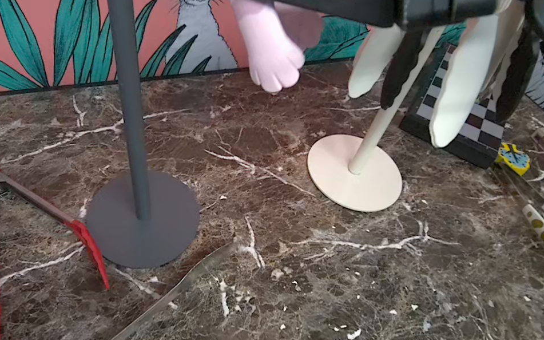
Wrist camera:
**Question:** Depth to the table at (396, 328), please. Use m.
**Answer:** 0.446 m or so.

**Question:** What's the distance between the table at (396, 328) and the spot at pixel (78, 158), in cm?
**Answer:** Roughly 45.1 cm.

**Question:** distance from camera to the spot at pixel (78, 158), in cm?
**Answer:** Around 50.7 cm.

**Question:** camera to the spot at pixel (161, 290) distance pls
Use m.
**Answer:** The camera is 0.414 m from the spot at pixel (161, 290).

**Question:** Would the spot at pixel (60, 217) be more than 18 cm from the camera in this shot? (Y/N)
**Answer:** Y.

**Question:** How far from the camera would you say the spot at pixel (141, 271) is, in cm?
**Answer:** The spot at pixel (141, 271) sits about 42.3 cm away.

